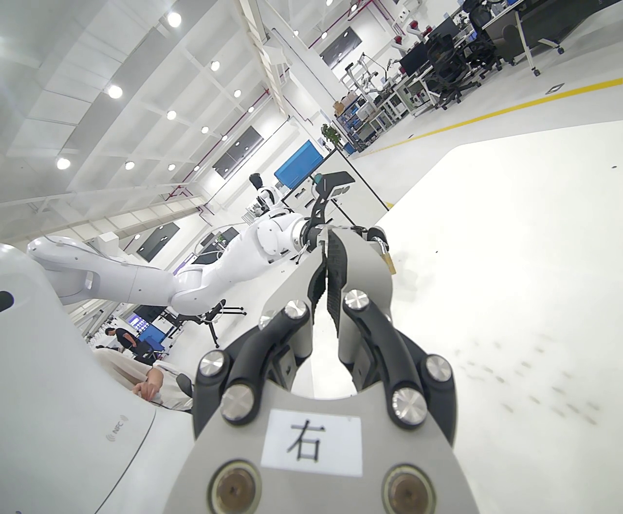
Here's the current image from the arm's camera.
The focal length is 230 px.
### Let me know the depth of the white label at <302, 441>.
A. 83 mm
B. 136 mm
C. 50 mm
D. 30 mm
C

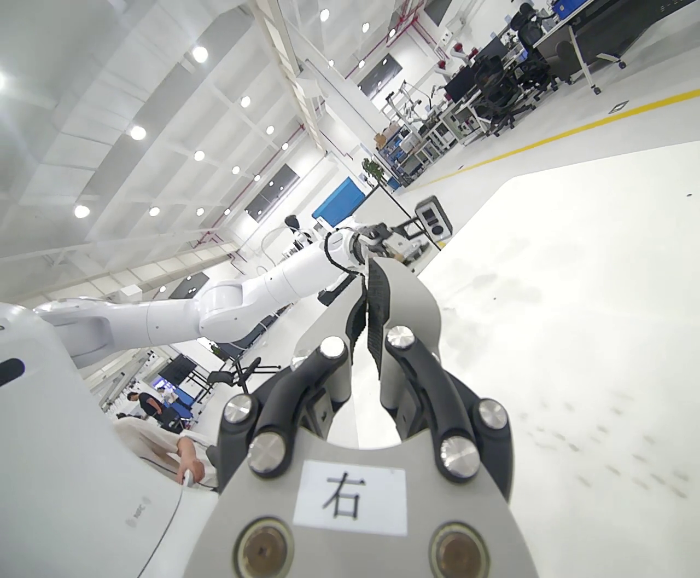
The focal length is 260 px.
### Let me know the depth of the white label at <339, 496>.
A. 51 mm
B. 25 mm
A

